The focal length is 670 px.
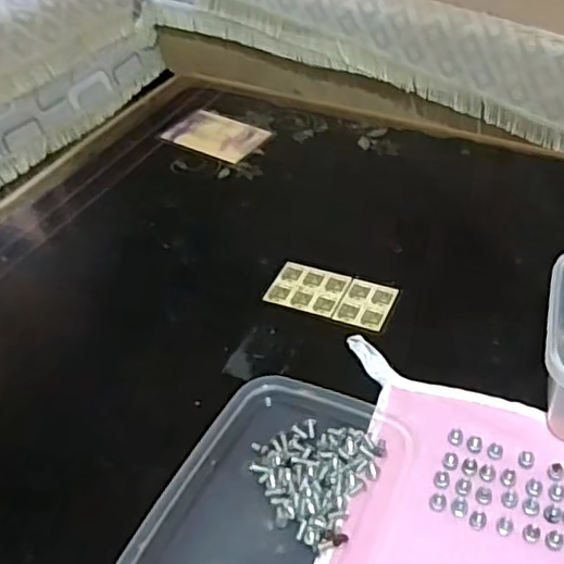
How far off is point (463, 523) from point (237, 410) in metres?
0.21

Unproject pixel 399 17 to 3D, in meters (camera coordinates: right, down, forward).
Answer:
(0.242, -0.524, 1.288)

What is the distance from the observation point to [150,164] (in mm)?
875

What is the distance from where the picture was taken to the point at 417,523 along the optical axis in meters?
0.49

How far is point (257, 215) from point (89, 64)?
91.4 cm

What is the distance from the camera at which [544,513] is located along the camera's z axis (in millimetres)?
478

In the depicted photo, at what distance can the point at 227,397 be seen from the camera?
1.984ft

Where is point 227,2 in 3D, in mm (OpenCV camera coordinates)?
(-102, -605, 1471)

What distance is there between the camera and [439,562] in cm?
47.2

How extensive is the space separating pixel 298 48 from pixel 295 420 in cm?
108.9

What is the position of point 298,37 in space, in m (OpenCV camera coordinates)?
(0.049, -0.529, 1.444)

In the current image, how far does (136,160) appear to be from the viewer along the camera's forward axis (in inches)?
34.96

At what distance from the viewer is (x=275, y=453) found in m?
0.55

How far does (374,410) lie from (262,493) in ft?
0.38

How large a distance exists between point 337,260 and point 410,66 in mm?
776

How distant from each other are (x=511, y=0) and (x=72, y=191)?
97.0 centimetres

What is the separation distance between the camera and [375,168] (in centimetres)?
82.0

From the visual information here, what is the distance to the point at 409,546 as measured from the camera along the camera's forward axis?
0.48m
